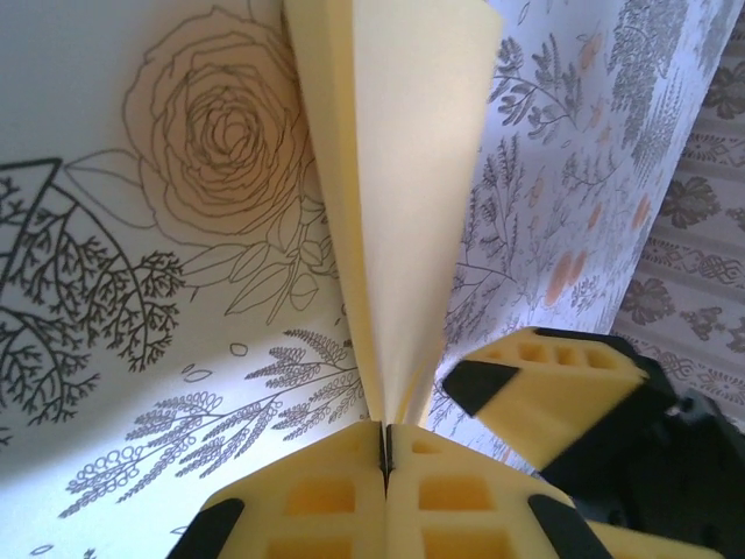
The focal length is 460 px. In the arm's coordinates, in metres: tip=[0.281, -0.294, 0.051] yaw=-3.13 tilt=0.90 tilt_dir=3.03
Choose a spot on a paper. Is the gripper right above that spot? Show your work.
Paper: pixel (394, 70)
Going straight down, the gripper lands at: (272, 372)
Error right in the picture: about 0.038 m
Error up in the picture: about 0.066 m
Picture right, in the arm's axes = (cos(yaw), sin(yaw)) = (cos(-3.13), sin(-3.13)) = (-1.000, -0.012)
Picture up, in the arm's axes = (-sin(yaw), cos(yaw)) = (0.012, -1.000)
Move = error right * picture right + error up * picture up = 0.038 * (-1.000, -0.012) + 0.066 * (0.012, -1.000) = (-0.037, -0.066) m
Goal = tip + move = (0.281, -0.294) + (-0.037, -0.066) = (0.244, -0.360) m
Length of the move = sqrt((-0.037)^2 + (-0.066)^2) = 0.076 m
Lined up (within 0.02 m)? 0.076 >= 0.02, so no
